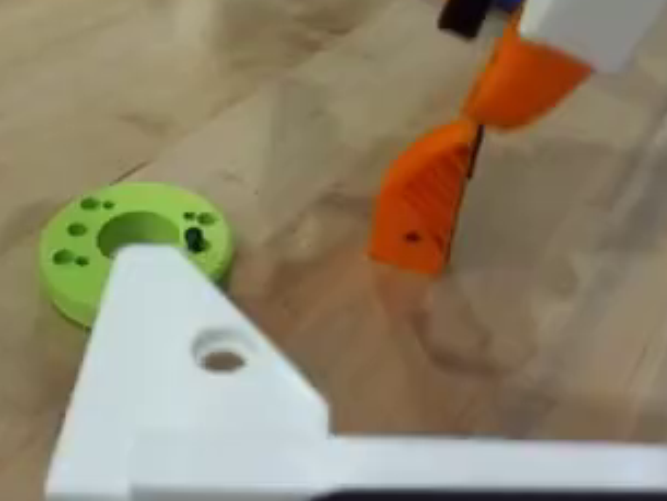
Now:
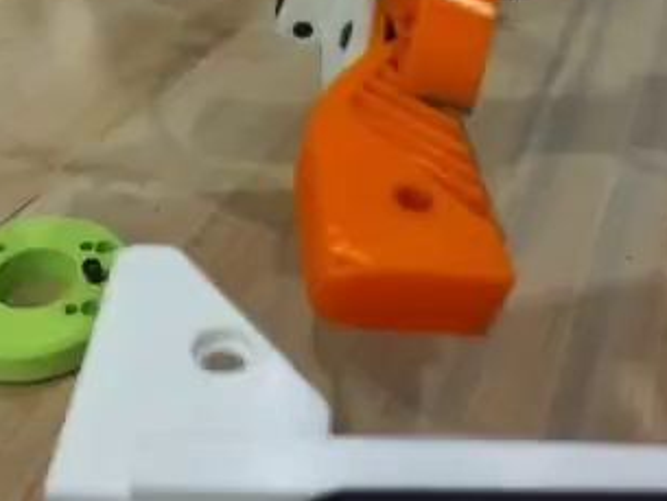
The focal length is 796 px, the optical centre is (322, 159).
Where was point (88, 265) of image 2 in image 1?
[190, 234]
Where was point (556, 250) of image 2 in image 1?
[650, 289]
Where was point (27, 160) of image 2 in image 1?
[141, 127]
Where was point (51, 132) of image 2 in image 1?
[165, 104]
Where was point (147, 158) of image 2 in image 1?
[253, 141]
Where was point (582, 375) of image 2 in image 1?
[664, 417]
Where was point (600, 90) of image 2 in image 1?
out of view
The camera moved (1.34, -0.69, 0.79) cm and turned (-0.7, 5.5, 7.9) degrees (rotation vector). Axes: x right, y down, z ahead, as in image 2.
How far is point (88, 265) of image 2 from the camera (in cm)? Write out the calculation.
Same point in image 1: (190, 234)
Lens distortion: small
With the camera's turn undone = (190, 234) rotated by (0.7, -5.5, -7.9) degrees = (122, 249)
Disparity in x = 122 - 88 = 34 px
Pixels from centre = 122 - 322 = -200 px
Depth = (focal length × move right - pixels from centre × move ahead) / disparity = (796 × 1.34 - (-200) × 0.79) / 34 = (1066.64 - (-158)) / 34 = 1224.64 / 34 = 36.0 cm
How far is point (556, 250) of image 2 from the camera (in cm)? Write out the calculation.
Same point in image 1: (650, 289)
Lens distortion: small
With the camera's turn undone = (650, 289) rotated by (0.7, -5.5, -7.9) degrees = (577, 235)
Disparity in x = 577 - 556 = 21 px
Pixels from centre = 577 - 322 = 255 px
Depth = (focal length × move right - pixels from centre × move ahead) / disparity = (796 × 1.34 - 255 × 0.79) / 21 = (1066.64 - 201.45) / 21 = 865.19 / 21 = 41.2 cm
